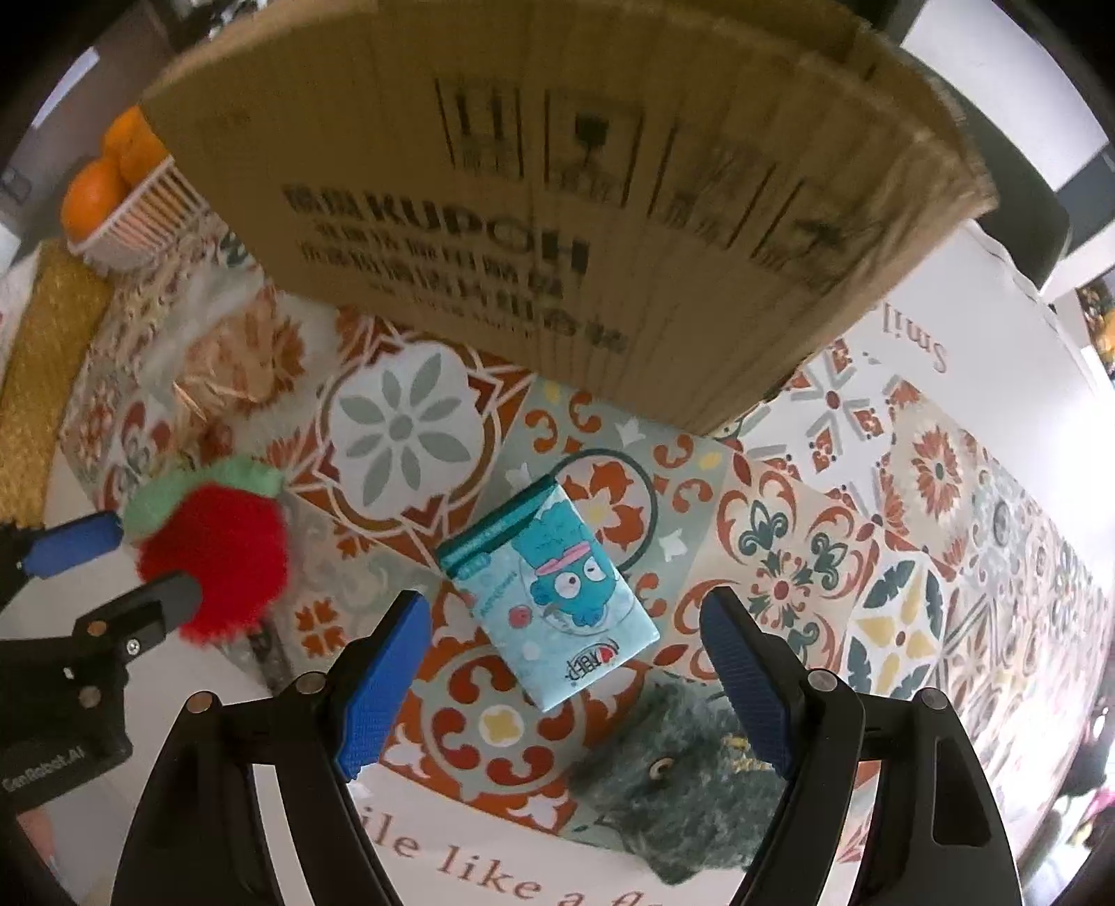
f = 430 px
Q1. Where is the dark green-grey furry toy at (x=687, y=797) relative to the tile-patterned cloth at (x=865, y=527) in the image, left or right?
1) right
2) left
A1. 2

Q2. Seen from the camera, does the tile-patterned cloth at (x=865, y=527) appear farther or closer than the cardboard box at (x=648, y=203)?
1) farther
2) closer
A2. 1

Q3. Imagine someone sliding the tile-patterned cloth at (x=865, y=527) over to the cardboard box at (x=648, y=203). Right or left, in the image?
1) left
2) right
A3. 1

